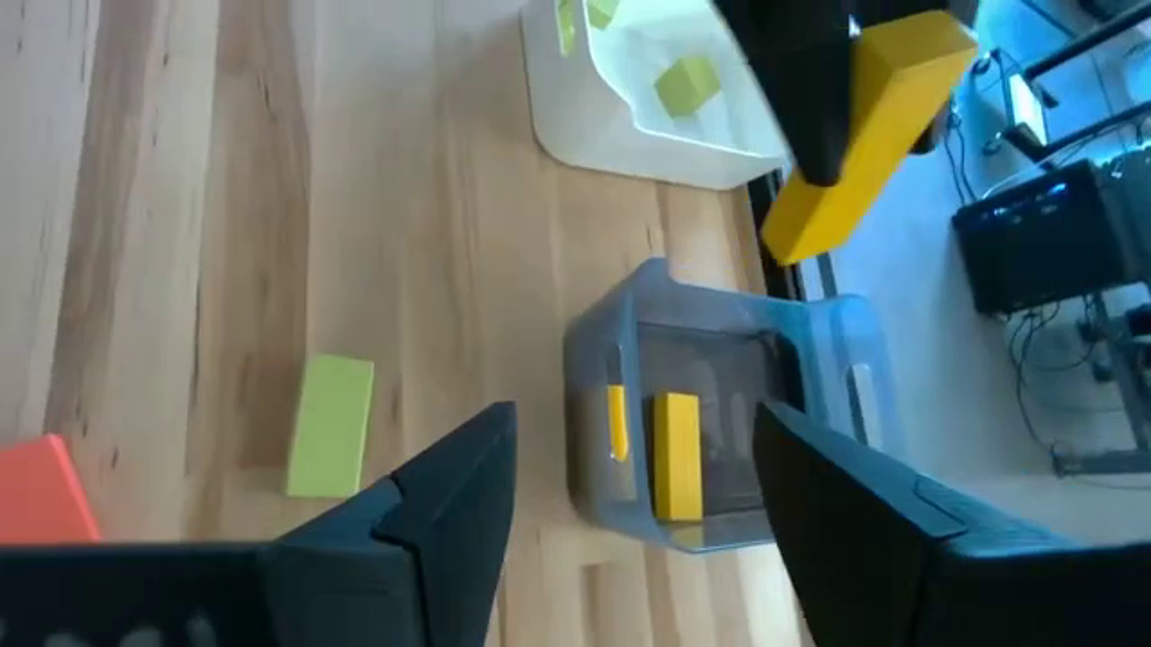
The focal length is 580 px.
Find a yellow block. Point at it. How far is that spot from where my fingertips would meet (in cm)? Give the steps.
Where the fingertips would meet: pixel (641, 424), depth ≈ 10.9 cm
Yellow block: pixel (677, 405), depth ≈ 35.5 cm
Ahead = object depth - fingertip depth = 35.5 - 10.9 = 24.6 cm
Right of the fingertips ≈ 4.5 cm
Down from the fingertips ≈ 3.0 cm
Distance = sqrt(ahead^2 + right^2 + down^2) = sqrt(24.6^2 + 4.5^2 + 3.0^2) = 25.2 cm
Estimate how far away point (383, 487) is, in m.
0.07
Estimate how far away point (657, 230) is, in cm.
41.4
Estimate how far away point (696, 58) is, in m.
0.42
